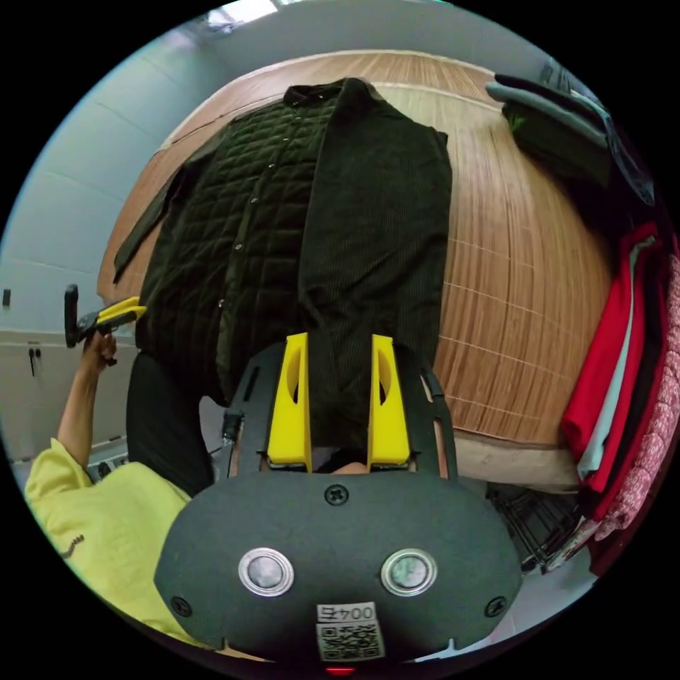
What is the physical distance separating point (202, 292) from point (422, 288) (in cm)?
32.0

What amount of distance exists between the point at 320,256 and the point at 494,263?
22.5 centimetres

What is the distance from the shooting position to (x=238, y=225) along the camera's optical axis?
261mm

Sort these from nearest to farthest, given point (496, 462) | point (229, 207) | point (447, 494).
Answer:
point (447, 494) < point (496, 462) < point (229, 207)

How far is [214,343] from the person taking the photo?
0.844ft

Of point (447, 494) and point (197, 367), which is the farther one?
point (197, 367)

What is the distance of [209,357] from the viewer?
0.860ft

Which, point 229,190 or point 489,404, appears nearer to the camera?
point 489,404

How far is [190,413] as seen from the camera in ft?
1.215

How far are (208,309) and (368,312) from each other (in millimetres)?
241

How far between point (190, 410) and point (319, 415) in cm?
37.6

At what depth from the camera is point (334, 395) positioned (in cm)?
21.3

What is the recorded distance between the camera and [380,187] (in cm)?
21.2

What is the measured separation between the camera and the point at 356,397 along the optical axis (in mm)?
211

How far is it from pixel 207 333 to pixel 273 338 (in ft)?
0.401

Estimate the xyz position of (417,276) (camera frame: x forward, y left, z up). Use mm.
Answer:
(200, -85, 74)

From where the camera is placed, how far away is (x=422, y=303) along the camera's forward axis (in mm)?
198

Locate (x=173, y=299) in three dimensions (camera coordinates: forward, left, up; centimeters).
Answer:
(27.9, 30.8, 8.0)

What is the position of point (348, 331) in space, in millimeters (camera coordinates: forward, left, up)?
(219, -9, 14)

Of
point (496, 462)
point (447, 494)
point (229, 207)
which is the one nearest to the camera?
point (447, 494)

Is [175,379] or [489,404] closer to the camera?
[489,404]

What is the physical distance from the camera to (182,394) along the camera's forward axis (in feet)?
1.151

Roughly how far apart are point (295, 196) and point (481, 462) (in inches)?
18.11
